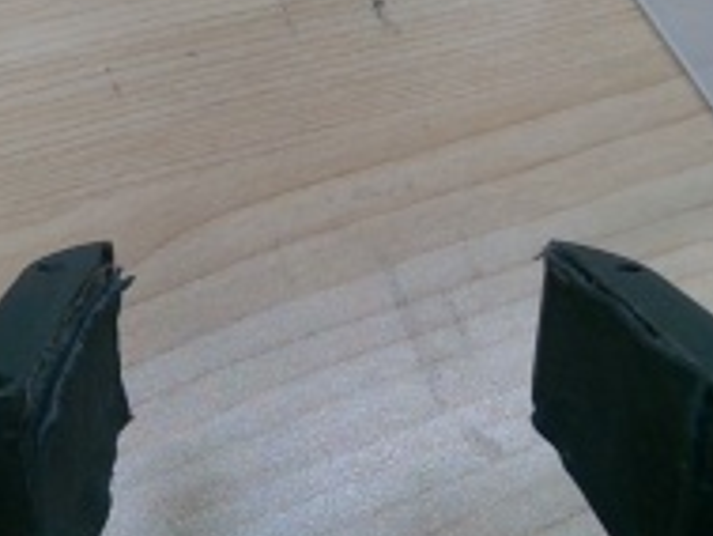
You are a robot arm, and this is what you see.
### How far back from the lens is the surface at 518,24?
~19.1 centimeters

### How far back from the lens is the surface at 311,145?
~17.3 centimeters

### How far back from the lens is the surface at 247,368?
~15.0 centimeters

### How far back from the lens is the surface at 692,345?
~8.1 centimeters

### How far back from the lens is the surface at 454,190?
~17.0 centimeters

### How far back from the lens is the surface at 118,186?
~16.5 centimeters

